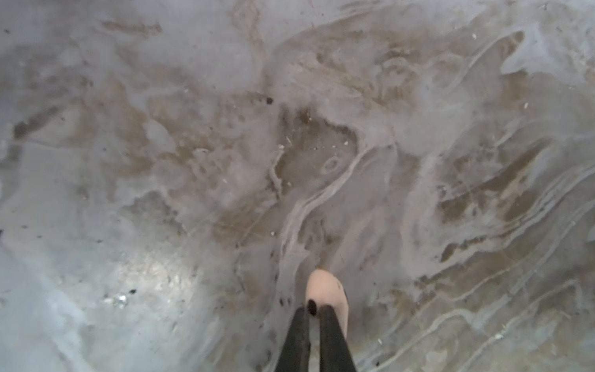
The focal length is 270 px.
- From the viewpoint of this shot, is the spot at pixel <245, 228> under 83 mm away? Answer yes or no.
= No
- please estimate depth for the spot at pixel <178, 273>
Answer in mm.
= 104
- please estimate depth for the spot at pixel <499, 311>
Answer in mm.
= 124
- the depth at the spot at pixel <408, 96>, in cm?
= 10.9
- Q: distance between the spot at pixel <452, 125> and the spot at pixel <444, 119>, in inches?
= 0.2
